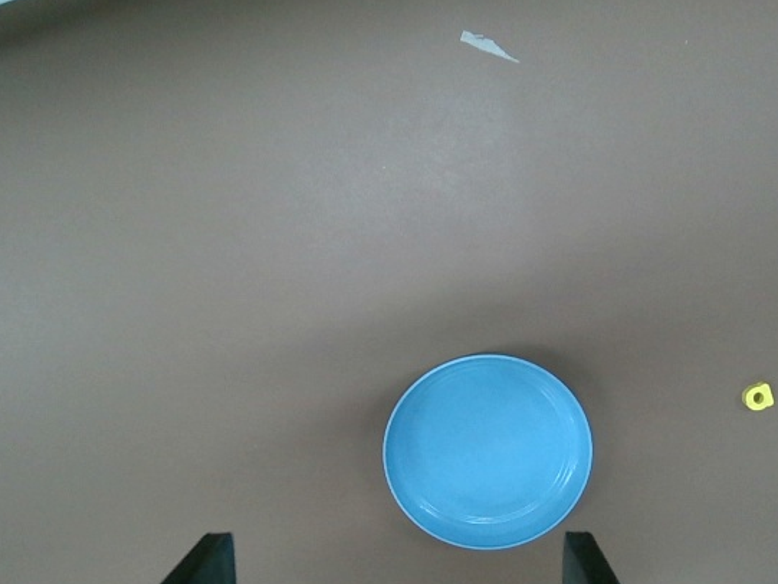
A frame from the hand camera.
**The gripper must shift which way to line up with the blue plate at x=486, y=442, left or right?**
right

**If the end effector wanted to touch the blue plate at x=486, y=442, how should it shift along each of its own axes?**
right 2.3 inches, down 3.0 inches, forward 14.6 inches

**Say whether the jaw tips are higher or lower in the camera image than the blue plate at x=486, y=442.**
lower

